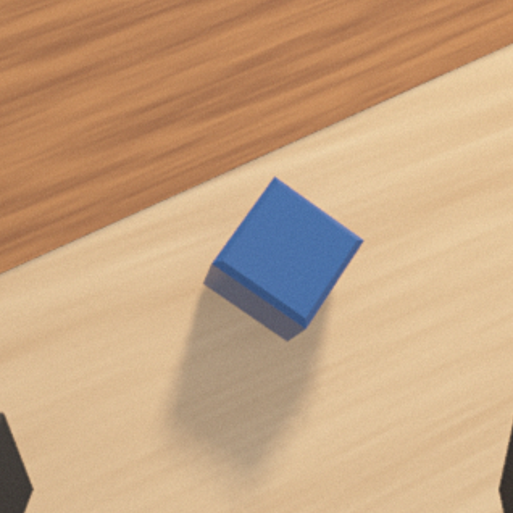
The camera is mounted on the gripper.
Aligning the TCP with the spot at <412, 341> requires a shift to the right.
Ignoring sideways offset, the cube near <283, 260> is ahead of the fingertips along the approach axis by 0.051 metres.
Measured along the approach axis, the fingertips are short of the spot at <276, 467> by 0.035 metres.
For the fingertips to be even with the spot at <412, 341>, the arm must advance 0.062 metres.
